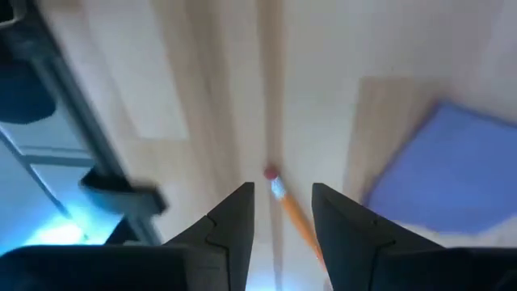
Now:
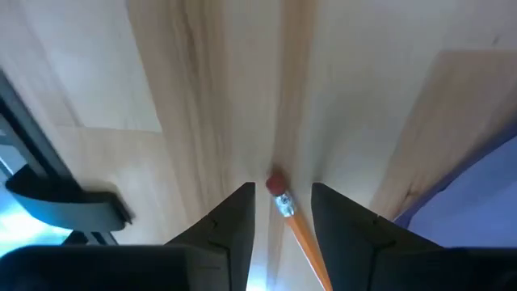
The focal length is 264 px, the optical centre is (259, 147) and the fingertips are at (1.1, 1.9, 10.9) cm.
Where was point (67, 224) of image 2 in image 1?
[119, 213]
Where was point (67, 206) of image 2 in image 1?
[120, 199]
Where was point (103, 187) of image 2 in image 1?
[147, 184]
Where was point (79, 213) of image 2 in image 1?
[129, 204]
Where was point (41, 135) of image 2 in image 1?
[106, 144]
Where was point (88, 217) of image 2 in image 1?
[135, 206]
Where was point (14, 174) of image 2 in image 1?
[86, 175]
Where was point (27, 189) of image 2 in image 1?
[92, 187]
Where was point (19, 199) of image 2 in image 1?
[86, 194]
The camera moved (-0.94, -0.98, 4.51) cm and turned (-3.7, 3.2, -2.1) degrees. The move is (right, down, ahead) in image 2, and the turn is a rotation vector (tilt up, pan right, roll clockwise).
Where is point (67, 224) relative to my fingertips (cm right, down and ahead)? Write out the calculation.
In image 1: (119, 213)
Lens distortion: small
Corrected for the turn = (119, 213) rotated by (3.7, -3.2, 2.1) degrees = (99, 191)
Shift in y = 191 - 224 = -33 px
Pixels from centre = 191 - 147 = 44 px
Depth = (focal length * move down - pixels from centre * move ahead) / shift = (264 * (-0.98) - 44 * 4.51) / (-33) = (-258.72 - 198.44) / (-33) = -457.16 / (-33) = 13.9 cm
Right of the camera ~ -10.3 cm
Down from the camera ~ 4.1 cm
From the fingertips = (right, down, depth) - fingertips = (-10.3, 4.1, 13.9) - (1.1, 1.9, 10.9) = (-11.4, 2.2, 3.0) cm
Between the fingers? no
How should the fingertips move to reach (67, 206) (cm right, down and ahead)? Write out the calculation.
In image 1: (120, 199)
Lens distortion: small
Corrected for the turn = (120, 199) rotated by (3.7, -3.2, 2.1) degrees = (101, 177)
Shift in x = 101 - 67 = 34 px
Pixels from centre = 101 - 259 = -158 px
Depth = (focal length * move right - pixels from centre * move ahead) / shift = (264 * (-0.94) - (-158) * 4.51) / 34 = (-248.16 - (-712.58)) / 34 = 464.42 / 34 = 13.7 cm
Right of the camera = (x - centre x) * depth / focal length = (67 - 259) * 13.7 / 264 = -10.0 cm
Down from the camera = (y - centre y) * depth / focal length = (206 - 147) * 13.7 / 264 = 3.1 cm
From the fingertips = (right, down, depth) - fingertips = (-10.0, 3.1, 13.7) - (1.1, 1.9, 10.9) = (-11.1, 1.2, 2.8) cm
Between the fingers? no
